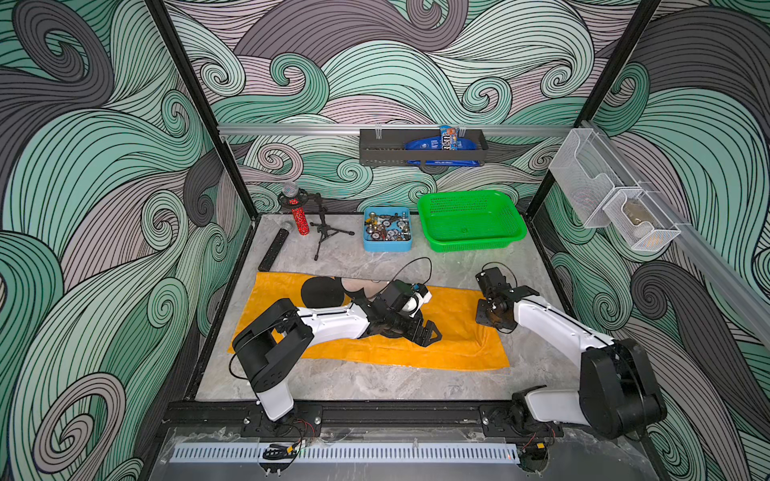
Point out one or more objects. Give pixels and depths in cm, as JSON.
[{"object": "black mini tripod", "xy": [325, 230], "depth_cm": 109.3}, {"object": "blue tray of small parts", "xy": [388, 229], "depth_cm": 117.6}, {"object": "green plastic basket", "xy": [487, 221], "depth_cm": 120.5}]
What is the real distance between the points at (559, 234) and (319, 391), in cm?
98.7
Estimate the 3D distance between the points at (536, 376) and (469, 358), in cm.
18.8
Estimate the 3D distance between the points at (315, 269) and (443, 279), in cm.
46.0
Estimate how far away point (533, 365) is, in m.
0.839
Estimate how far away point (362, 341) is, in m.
0.876
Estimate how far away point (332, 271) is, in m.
1.057
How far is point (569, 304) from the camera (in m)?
1.020
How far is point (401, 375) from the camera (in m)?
0.825
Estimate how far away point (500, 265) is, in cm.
73.8
